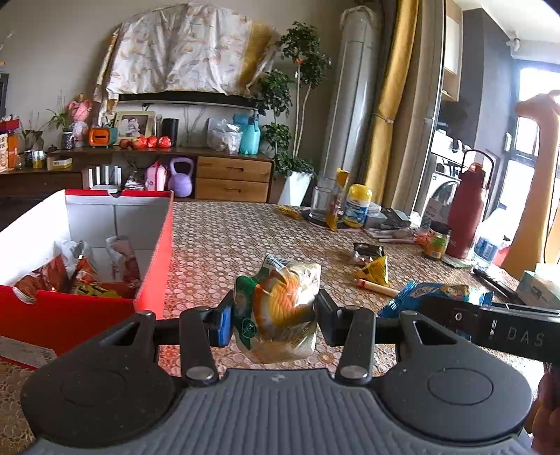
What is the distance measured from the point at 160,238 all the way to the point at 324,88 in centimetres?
185.4

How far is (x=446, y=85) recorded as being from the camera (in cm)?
176.5

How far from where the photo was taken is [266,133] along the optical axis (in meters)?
1.74

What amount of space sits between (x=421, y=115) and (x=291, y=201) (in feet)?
3.57

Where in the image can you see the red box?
(153, 276)

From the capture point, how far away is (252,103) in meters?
1.69

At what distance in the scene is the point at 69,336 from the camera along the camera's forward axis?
0.472 feet

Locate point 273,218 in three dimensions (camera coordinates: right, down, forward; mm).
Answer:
(-13, -37, 643)

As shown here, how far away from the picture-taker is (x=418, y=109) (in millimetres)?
1391

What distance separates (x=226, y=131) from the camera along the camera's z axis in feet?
5.21

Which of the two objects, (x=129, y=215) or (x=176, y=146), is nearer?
(x=129, y=215)

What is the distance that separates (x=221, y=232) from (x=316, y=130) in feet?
5.09

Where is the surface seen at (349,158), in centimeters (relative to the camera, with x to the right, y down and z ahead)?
(48.8, -51.2, 170.2)

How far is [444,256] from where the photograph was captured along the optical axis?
586 millimetres

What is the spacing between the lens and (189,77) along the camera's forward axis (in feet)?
4.75

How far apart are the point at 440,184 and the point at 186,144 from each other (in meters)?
1.92

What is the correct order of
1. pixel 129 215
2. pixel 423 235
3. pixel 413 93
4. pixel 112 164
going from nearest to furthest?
pixel 129 215, pixel 423 235, pixel 413 93, pixel 112 164

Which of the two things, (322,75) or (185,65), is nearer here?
(185,65)
